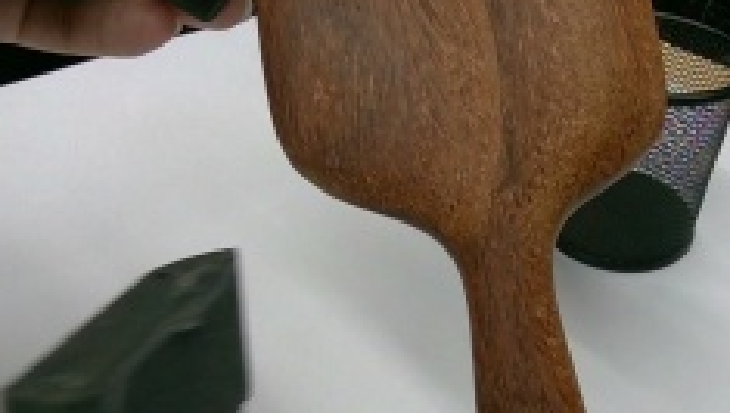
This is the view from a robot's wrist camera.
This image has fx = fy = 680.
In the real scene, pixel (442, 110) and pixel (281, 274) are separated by 21 centimeters, point to point.
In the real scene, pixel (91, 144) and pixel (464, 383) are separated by 27 centimeters, point to point.
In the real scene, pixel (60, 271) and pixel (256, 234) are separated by 9 centimeters, point to point.
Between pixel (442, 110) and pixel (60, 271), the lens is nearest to pixel (442, 110).
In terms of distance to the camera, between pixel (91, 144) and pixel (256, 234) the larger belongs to pixel (91, 144).
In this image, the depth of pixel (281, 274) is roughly 33 centimeters.
